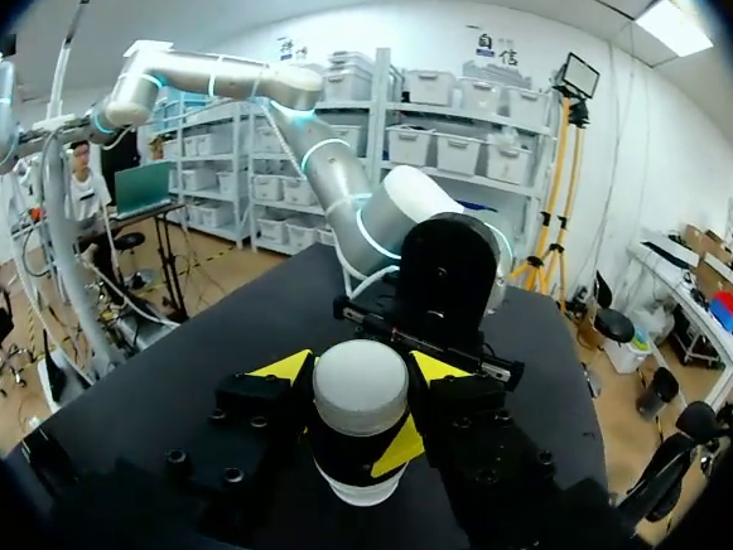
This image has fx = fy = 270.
Operator: Measure the spot at (323,102) to the spot at (241,186), straight line. Answer in meters. Leave out the unit.
Robot: 1.11
Operator: How much more distant from the viewpoint is the spot at (241,186) than the spot at (323,102)? Answer in meters. Leave out the unit.
Robot: 0.60
Operator: Which is nearer to the camera, would you say: the spot at (197,240) or the spot at (495,58)?
Robot: spot at (495,58)
Operator: Am I right that the spot at (534,133) is closer to the camera than the spot at (353,302), or not? Answer yes or no.
Robot: No.
Operator: What's the distance from my viewpoint to the spot at (545,144)? Answer in meters. Leave out the unit.
Robot: 1.31
Operator: Using depth, how far is the spot at (534,133) from the spot at (545,144)? Answer in meters. Leave out the unit.
Robot: 0.13
